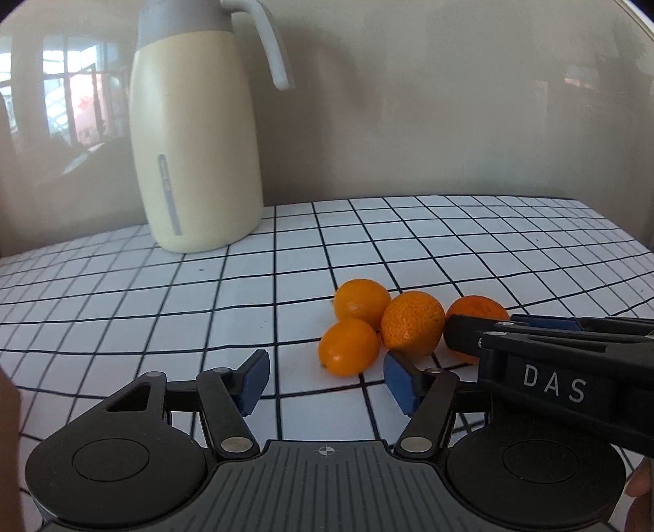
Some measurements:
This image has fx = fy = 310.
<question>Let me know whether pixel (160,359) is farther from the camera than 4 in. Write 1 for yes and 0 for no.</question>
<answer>1</answer>
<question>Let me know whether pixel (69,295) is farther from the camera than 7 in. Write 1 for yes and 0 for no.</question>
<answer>1</answer>
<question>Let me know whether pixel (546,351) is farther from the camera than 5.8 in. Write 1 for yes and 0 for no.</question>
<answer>0</answer>
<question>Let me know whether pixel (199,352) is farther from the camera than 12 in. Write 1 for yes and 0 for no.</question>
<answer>0</answer>
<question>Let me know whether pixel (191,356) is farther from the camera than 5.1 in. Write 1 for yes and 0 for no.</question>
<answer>1</answer>
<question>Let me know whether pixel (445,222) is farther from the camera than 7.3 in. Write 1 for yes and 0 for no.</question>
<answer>1</answer>
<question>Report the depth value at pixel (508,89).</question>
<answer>Approximately 13.4 in</answer>
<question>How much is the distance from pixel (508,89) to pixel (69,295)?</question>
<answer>Approximately 25.1 in</answer>
